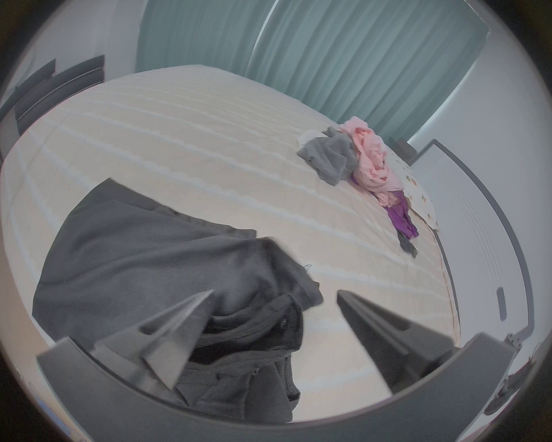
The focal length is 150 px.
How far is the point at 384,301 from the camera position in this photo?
22.3cm

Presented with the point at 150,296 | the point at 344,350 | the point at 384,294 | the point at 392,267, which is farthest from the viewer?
the point at 392,267

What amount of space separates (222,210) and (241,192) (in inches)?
1.82

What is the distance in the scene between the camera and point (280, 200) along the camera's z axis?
0.816ft

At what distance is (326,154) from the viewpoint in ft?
1.13

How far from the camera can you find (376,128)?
45.56 inches

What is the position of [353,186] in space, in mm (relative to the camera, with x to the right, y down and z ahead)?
(231, -102, 406)

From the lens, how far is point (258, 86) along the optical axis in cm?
74.4

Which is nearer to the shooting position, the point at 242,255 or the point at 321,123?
the point at 242,255

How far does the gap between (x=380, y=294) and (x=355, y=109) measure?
1546 mm

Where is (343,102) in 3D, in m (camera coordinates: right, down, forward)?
(0.622, -1.080, 1.055)

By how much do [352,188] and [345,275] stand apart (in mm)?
281

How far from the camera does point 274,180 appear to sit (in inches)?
10.61

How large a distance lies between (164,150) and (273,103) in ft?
1.97

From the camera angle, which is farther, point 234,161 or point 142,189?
point 234,161

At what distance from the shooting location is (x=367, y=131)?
33.8cm

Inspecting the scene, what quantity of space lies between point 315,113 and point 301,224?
992 mm

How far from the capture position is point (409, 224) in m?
0.41

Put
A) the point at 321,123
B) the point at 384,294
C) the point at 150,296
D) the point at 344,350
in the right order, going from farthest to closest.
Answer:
1. the point at 321,123
2. the point at 384,294
3. the point at 344,350
4. the point at 150,296

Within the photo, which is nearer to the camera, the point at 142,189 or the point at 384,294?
the point at 142,189

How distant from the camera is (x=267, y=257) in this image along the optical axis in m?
0.17

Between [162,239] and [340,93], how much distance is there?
1.60 meters

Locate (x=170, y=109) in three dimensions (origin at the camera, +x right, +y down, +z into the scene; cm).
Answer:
(-26.7, -28.3, 27.4)
